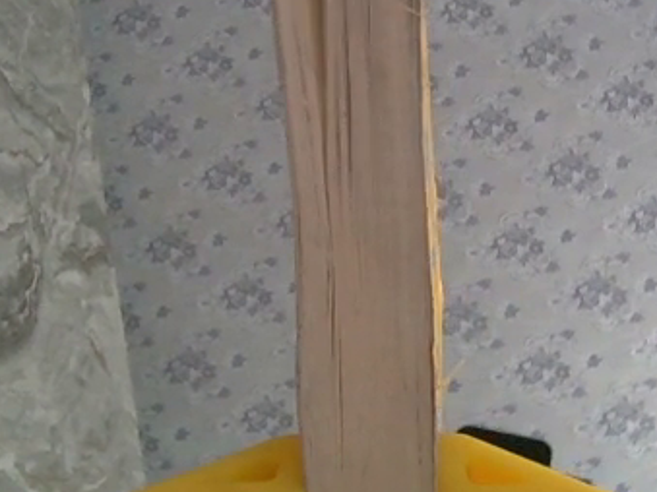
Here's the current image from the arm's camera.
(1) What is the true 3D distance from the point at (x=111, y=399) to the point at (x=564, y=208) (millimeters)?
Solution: 432
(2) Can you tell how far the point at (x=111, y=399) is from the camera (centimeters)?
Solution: 62.5
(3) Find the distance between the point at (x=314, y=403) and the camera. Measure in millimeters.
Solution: 74
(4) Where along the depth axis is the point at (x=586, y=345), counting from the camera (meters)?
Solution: 0.697
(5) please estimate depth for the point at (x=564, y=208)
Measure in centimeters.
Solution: 70.3
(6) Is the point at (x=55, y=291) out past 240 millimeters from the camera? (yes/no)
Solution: yes
